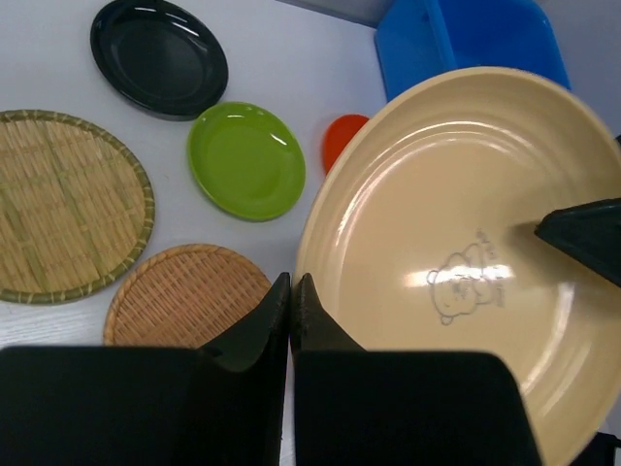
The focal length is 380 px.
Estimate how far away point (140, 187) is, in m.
0.38
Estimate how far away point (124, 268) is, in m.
0.35
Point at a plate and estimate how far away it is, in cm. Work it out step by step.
Location: (246, 159)
Edges: (206, 110), (286, 211)
Size in pixels = √((286 − 206)² + (211 − 110)²) = 129 px
Actual size ≈ 15.0 cm
Depth = focal length × actual size ÷ size in pixels = 380 × 15.0 ÷ 129 = 44.2 cm
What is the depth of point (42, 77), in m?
0.37
